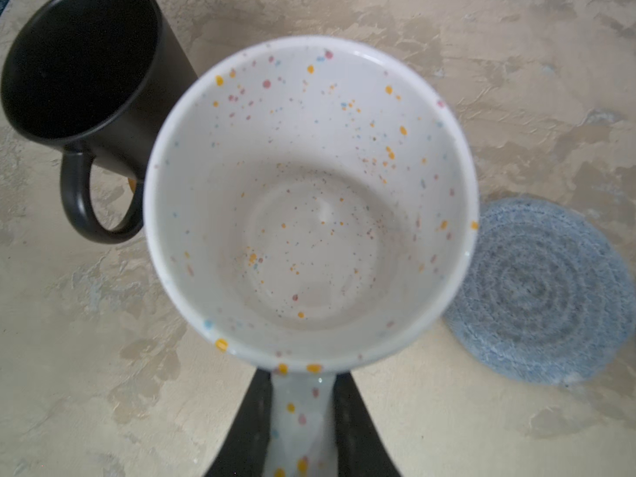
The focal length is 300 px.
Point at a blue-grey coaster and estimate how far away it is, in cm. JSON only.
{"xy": [540, 292], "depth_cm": 17.9}
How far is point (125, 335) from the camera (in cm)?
21.9
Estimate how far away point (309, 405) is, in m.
0.07
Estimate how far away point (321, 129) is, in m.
0.11
